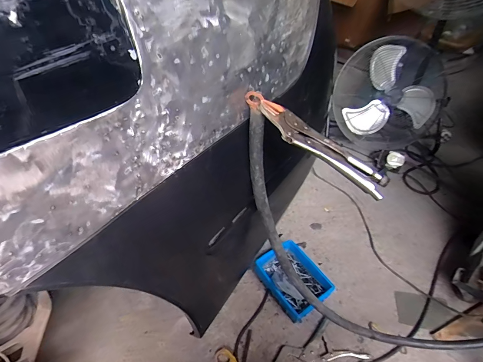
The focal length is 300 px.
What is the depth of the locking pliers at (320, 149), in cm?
43.0
